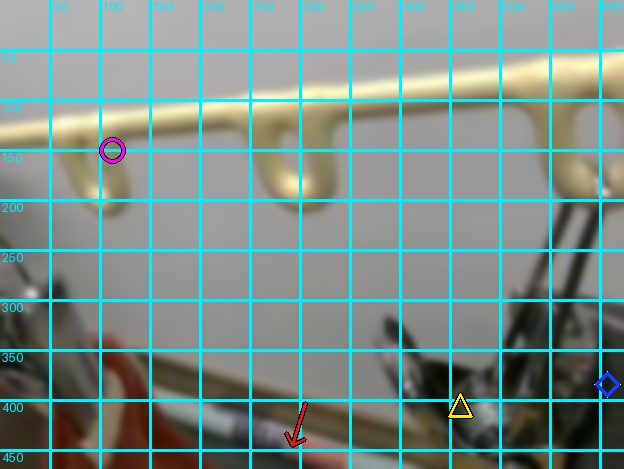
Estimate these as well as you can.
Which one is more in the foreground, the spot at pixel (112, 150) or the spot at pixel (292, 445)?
spot at pixel (112, 150)
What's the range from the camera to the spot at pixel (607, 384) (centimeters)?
8.8
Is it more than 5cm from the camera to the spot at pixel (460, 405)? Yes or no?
yes
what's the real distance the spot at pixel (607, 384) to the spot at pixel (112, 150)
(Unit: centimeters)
6.6
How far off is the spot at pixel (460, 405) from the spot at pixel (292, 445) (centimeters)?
107.3
